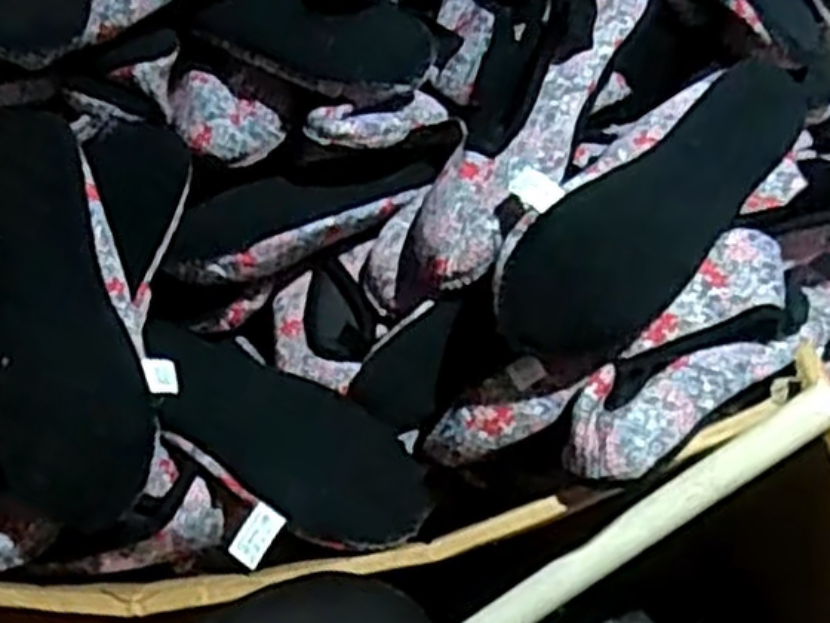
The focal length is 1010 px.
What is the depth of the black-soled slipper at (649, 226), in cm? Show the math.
Opposite edges: (787, 72), (514, 348)
True size across the view ≈ 25.1 cm
Size in pixels = √((787 - 514)² + (348 - 72)²) = 388 px
Depth = focal length × true size / size in pixels = 1010 × 25.1 / 388 = 65.3 cm
